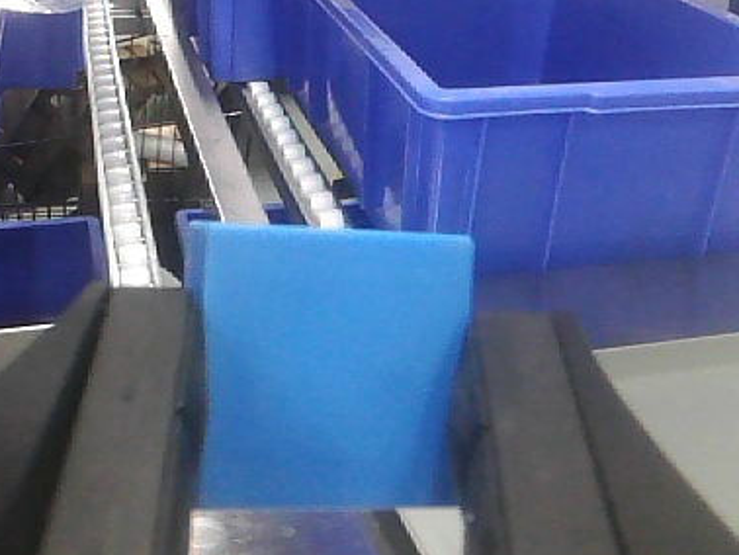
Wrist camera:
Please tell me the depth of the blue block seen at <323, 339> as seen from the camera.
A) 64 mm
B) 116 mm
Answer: B) 116 mm
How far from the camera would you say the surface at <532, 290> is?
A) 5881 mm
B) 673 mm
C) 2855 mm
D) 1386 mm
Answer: B) 673 mm
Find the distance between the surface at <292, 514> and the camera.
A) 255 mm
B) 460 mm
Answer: B) 460 mm
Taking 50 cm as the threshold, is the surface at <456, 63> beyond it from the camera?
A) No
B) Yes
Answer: B) Yes
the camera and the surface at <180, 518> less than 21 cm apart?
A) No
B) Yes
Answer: B) Yes
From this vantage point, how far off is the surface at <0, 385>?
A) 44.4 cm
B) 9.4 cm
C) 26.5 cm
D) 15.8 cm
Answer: B) 9.4 cm
